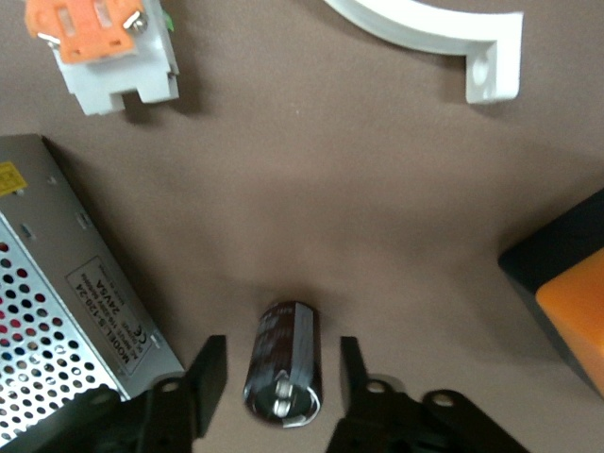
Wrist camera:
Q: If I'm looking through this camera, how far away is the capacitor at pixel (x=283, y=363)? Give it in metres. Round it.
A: 0.13 metres.
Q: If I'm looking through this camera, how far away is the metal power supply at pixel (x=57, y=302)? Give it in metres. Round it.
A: 0.13 metres.
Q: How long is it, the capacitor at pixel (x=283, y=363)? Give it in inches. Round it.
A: 2 inches.
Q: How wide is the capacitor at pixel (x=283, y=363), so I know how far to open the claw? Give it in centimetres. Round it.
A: 3 centimetres.
